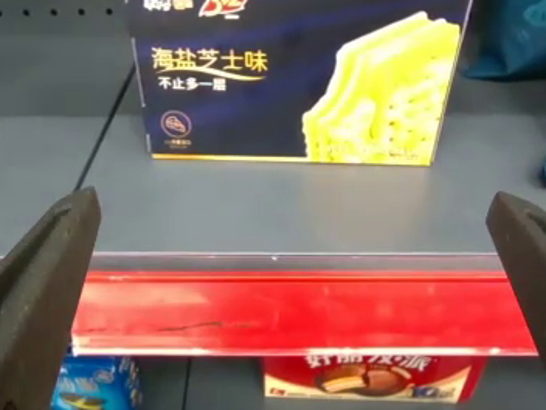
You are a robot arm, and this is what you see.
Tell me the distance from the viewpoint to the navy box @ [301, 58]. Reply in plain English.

The camera is 0.286 meters from the navy box @ [301, 58].

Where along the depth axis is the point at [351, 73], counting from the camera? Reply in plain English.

The depth is 0.295 meters.

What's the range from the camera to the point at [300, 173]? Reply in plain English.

It's 0.310 meters away.

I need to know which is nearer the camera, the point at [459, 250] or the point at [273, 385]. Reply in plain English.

I'd say the point at [459, 250].

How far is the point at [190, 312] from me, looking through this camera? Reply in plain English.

About 0.244 meters from the camera.

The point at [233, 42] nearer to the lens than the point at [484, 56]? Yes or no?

Yes

